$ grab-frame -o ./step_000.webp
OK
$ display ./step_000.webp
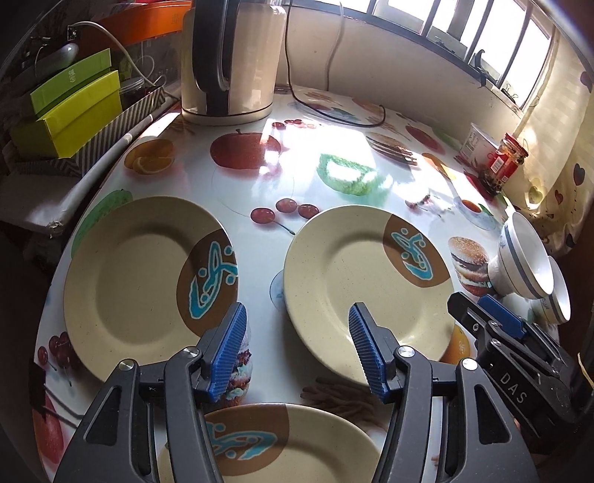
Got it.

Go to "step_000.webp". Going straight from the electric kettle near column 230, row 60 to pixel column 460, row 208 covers thirty-six centimetres.
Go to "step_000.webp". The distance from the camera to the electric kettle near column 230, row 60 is nineteen centimetres.
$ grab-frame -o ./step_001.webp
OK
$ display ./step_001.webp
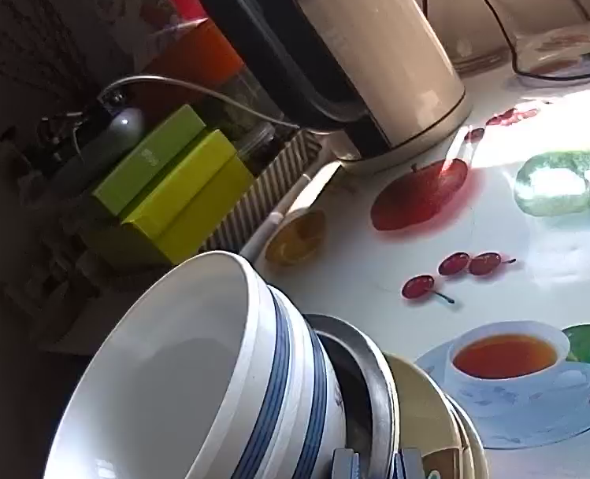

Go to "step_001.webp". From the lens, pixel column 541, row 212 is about twenty-five centimetres away.
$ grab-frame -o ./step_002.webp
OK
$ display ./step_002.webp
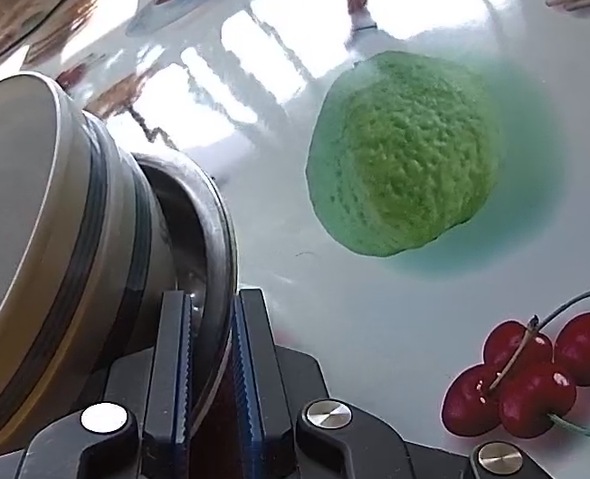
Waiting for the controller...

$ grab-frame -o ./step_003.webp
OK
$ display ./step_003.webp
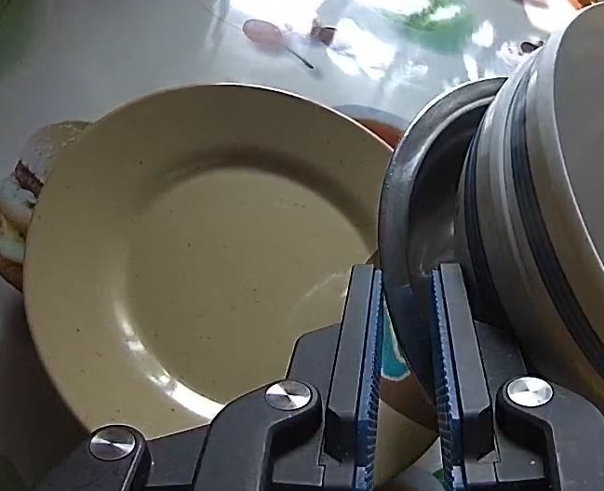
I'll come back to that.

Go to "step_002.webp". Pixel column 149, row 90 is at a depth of twenty-nine centimetres.
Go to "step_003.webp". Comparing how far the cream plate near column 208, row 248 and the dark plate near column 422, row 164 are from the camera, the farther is the cream plate.
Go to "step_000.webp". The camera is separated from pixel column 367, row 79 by forty-one centimetres.
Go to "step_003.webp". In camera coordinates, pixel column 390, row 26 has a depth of thirty-one centimetres.
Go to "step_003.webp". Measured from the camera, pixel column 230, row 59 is twenty-five centimetres away.
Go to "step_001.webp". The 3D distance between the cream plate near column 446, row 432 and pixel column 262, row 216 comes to thirty-nine centimetres.
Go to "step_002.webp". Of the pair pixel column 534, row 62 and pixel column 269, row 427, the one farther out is pixel column 534, row 62.
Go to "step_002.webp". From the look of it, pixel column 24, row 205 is fifteen centimetres from the camera.
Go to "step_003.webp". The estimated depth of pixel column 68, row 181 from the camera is seventeen centimetres.
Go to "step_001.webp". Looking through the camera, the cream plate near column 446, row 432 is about fifteen centimetres away.
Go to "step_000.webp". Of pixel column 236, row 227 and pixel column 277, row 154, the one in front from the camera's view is pixel column 236, row 227.
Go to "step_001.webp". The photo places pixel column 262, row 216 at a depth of fifty-two centimetres.
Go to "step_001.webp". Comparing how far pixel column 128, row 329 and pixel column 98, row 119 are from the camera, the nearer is pixel column 128, row 329.
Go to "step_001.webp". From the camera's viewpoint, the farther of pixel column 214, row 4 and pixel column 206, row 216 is pixel column 206, row 216.
